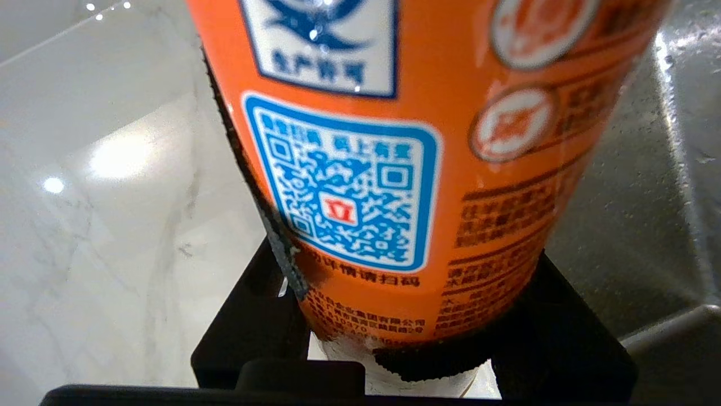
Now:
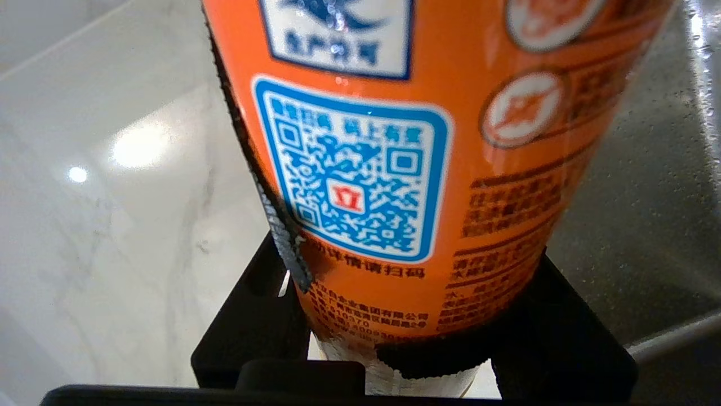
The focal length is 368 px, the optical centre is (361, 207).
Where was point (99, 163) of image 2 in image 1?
[80, 164]
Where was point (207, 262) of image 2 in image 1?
[189, 265]
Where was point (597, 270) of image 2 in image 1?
[575, 271]
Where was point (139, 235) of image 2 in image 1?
[119, 238]
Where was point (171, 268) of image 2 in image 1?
[152, 271]
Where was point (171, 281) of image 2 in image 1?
[152, 285]
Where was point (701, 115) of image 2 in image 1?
[666, 122]
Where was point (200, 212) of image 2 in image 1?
[182, 215]
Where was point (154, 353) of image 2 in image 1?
[132, 360]
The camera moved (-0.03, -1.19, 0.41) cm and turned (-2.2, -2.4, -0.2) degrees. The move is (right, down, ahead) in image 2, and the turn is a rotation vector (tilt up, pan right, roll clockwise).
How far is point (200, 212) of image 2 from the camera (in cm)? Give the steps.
Same point in image 1: (182, 215)
Lens distortion: small
With the camera's turn undone = (182, 215) rotated by (2.2, 2.4, 0.2) degrees = (201, 200)
Shift in y = 200 - 212 = -12 px
Pixels from centre = 200 - 207 = -7 px
Depth = (focal length * move down - pixels from centre * move ahead) / shift = (368 * (-1.19) - (-7) * 0.41) / (-12) = (-437.92 - (-2.87)) / (-12) = -435.05 / (-12) = 36.3 cm
